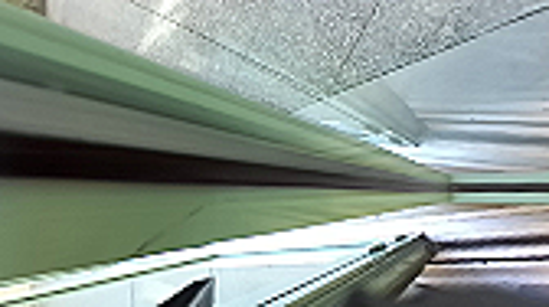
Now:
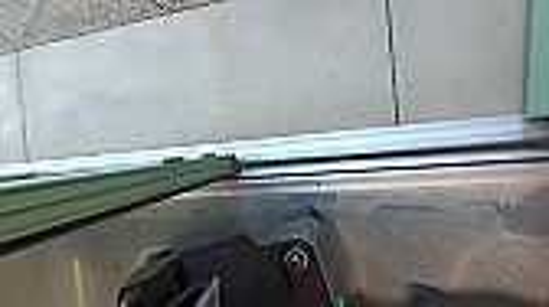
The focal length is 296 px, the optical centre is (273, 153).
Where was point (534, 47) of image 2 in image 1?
out of view
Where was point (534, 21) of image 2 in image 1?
out of view
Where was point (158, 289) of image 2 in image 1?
out of view
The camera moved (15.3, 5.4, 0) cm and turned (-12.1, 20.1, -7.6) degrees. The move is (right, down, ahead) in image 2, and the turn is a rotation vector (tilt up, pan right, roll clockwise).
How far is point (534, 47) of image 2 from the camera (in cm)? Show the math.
Same point in image 1: out of view, so can't triangulate
Estimated depth ~ 79.4 cm
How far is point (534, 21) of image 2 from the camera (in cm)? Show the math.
Same point in image 1: out of view, so can't triangulate
Estimated depth ~ 80.7 cm
